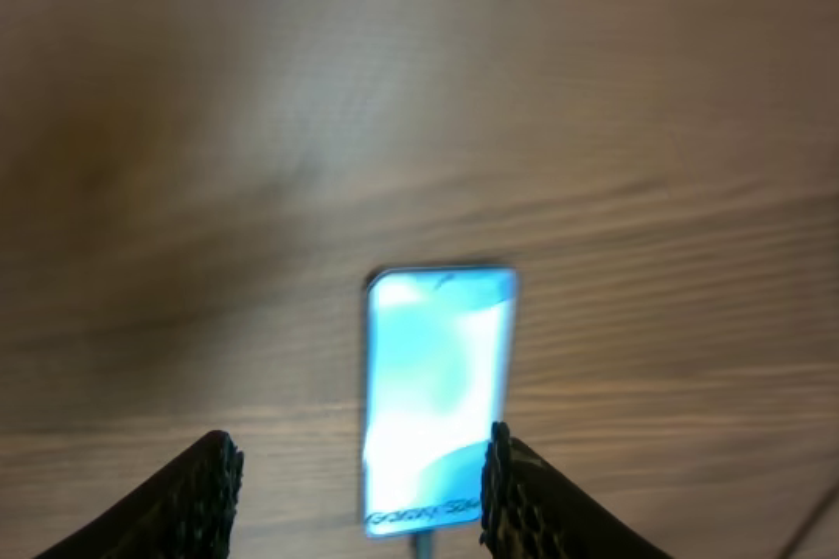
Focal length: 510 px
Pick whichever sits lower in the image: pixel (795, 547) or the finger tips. Pixel (795, 547).
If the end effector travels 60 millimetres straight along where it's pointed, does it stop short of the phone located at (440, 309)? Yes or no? Yes.
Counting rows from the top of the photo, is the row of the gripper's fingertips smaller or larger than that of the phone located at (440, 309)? Larger.
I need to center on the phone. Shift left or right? Right.
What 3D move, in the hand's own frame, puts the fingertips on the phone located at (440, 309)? Right by 36 millimetres; down by 52 millimetres; forward by 150 millimetres.
